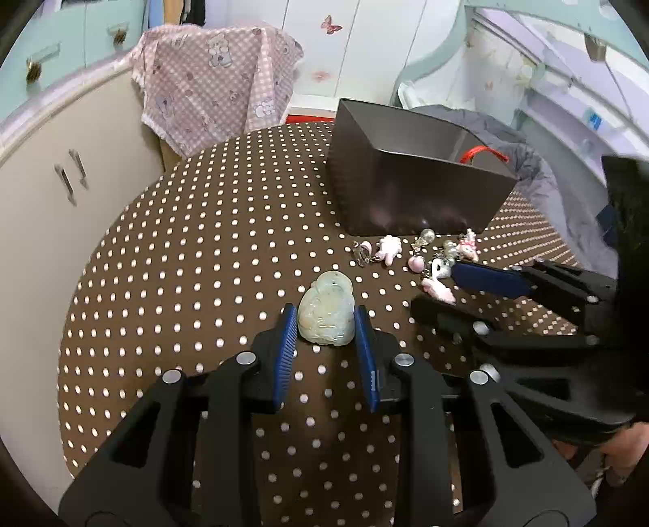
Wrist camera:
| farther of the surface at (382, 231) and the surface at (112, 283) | the surface at (382, 231) |
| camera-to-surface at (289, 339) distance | 9.7 centimeters |
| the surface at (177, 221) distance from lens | 15.5 centimeters |
